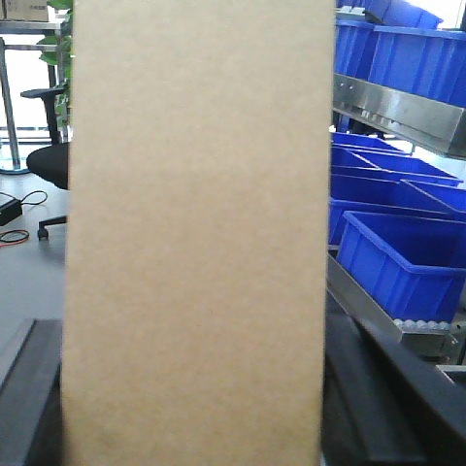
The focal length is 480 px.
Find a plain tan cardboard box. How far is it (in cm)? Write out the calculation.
Location: (196, 223)
Endpoints: (67, 228), (325, 237)
Apparent size = √((325 - 67)² + (237 - 228)²) = 258 px
Real size ≈ 4.5 cm
Distance from the camera = focal length × real size / apparent size = 480 × 4.5 / 258 = 8.4 cm
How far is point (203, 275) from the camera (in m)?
0.083
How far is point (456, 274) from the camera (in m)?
1.236
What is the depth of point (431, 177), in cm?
209.9
